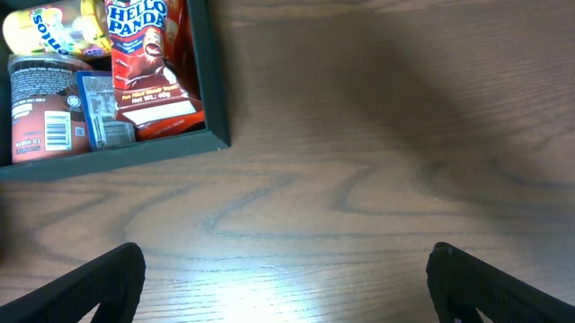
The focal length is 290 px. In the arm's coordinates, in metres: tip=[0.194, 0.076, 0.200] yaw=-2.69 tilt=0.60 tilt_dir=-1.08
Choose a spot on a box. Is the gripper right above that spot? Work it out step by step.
Box: pixel (204, 140)
Going straight down, the gripper lands at: (290, 228)
Offset right in the picture ≈ -0.077 m
Offset up in the picture ≈ 0.081 m
Picture right, in the arm's axes = (cos(yaw), sin(yaw)) = (cos(-2.69), sin(-2.69)) = (-0.900, -0.436)
Picture up, in the arm's axes = (-sin(yaw), cos(yaw)) = (0.436, -0.900)
Move = offset right × picture right + offset up × picture up = -0.077 × (-0.900, -0.436) + 0.081 × (0.436, -0.900) = (0.105, -0.039) m
Goal = tip + move = (0.194, 0.076) + (0.105, -0.039) = (0.299, 0.037) m
Length of the move = √(0.105² + (-0.039)²) = 0.112 m
Lined up (within 0.02 m)? 0.112 ≥ 0.02, so no
